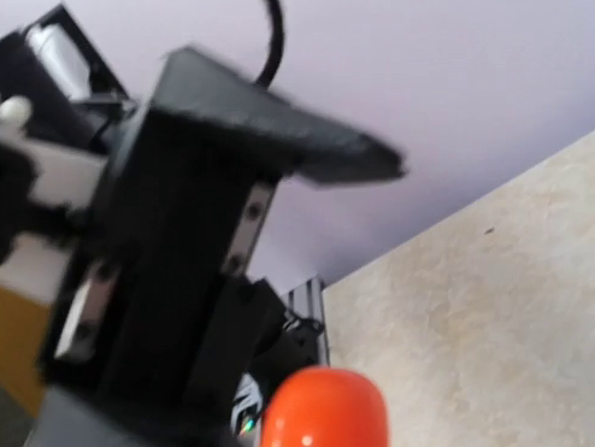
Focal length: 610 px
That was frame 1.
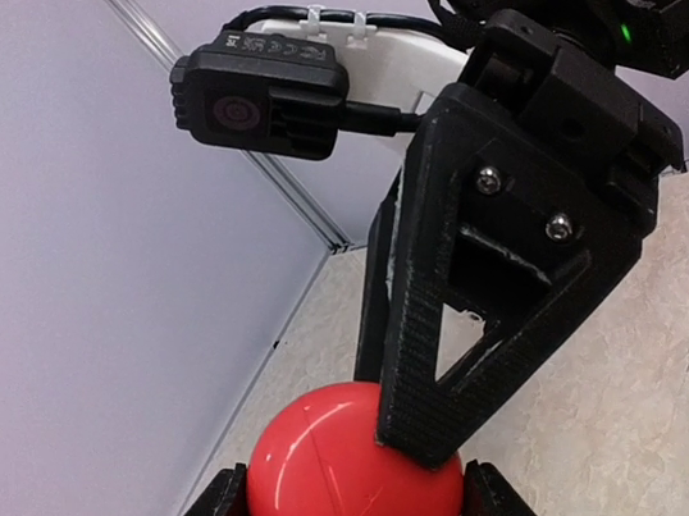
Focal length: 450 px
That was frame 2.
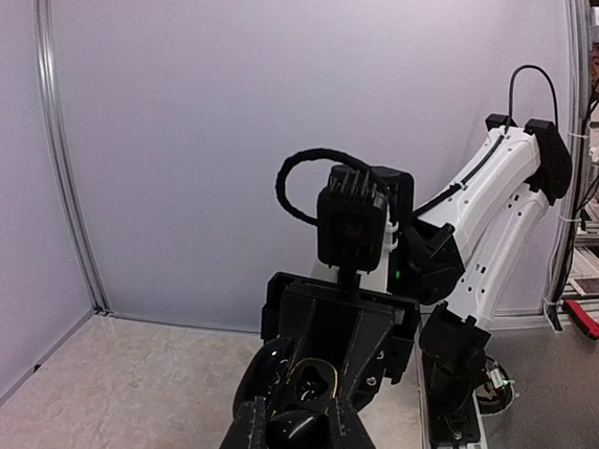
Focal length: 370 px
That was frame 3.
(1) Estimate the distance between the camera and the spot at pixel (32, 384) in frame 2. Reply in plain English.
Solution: The spot at pixel (32, 384) in frame 2 has a depth from the camera of 50.0 centimeters.
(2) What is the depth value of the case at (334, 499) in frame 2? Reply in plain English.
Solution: The image puts the case at (334, 499) in frame 2 at a depth of 7.9 centimeters.
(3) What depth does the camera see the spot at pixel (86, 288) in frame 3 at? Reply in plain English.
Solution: The camera sees the spot at pixel (86, 288) in frame 3 at a depth of 79.3 centimeters.
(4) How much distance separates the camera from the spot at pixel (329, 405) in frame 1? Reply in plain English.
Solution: Along the camera's viewing axis, the spot at pixel (329, 405) in frame 1 is 9.2 centimeters out.
